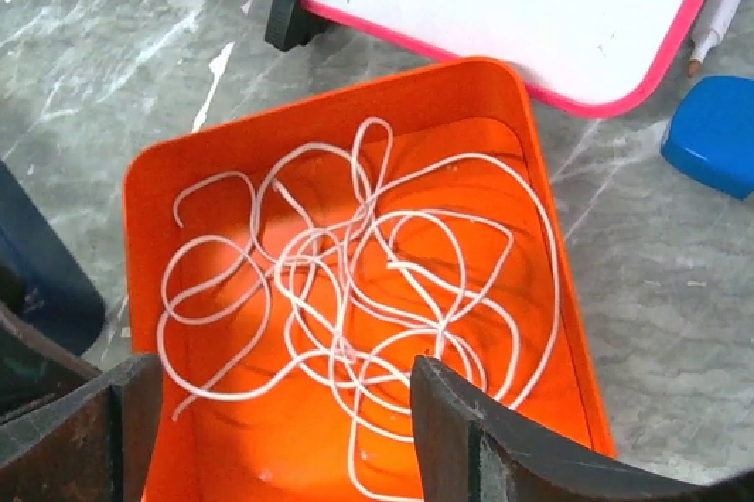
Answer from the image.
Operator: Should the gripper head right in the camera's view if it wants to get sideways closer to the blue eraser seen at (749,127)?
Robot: yes
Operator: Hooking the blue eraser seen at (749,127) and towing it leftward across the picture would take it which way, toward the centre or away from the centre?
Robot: toward the centre
